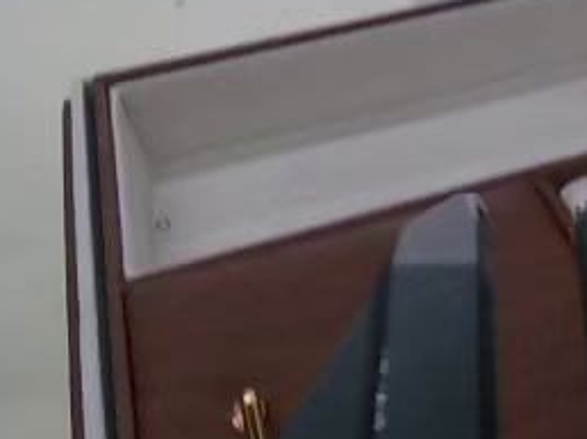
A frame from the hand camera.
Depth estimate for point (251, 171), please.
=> Somewhere near 22.4 cm.
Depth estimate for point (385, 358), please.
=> Somewhere near 6.9 cm.
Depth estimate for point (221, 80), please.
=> Somewhere near 21.3 cm.
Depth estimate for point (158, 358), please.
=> Somewhere near 15.1 cm.
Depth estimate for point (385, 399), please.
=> Somewhere near 6.5 cm.
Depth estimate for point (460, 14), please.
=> Somewhere near 21.1 cm.
